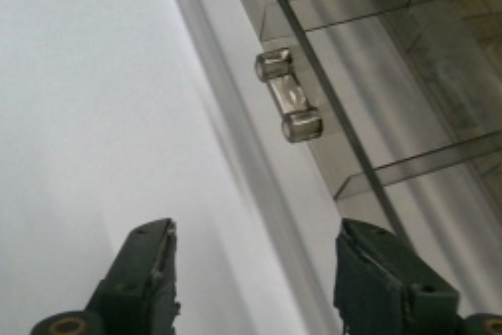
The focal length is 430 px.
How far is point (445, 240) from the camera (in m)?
0.180
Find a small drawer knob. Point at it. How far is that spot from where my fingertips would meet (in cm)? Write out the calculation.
Where the fingertips would meet: pixel (253, 254), depth: about 11.2 cm
Small drawer knob: pixel (288, 94), depth: about 14.2 cm
Forward = object depth - fingertip depth = 14.2 - 11.2 = 3.0 cm
Right of the fingertips: about 1.4 cm
Down from the fingertips: about -5.1 cm
Distance = sqrt(forward^2 + right^2 + down^2) = sqrt(3.0^2 + 1.4^2 + (-5.1)^2) = 6.1 cm
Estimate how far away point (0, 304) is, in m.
0.143
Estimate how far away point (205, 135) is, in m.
0.181
